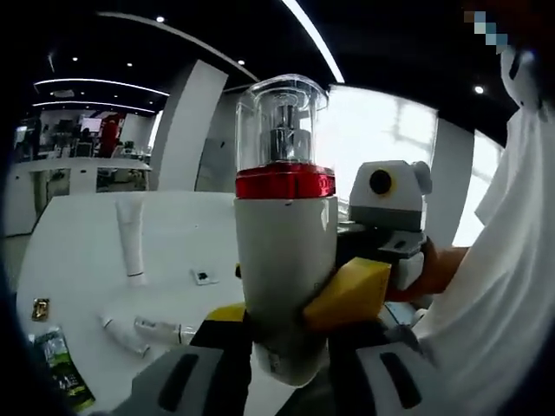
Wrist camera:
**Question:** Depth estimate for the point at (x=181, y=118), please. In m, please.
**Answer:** around 2.03 metres

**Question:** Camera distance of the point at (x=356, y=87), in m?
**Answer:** around 2.09 metres

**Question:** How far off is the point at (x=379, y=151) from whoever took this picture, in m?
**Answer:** around 2.11 metres

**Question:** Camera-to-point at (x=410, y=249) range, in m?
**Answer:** around 0.10 metres

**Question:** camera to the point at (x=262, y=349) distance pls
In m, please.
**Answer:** around 0.08 metres

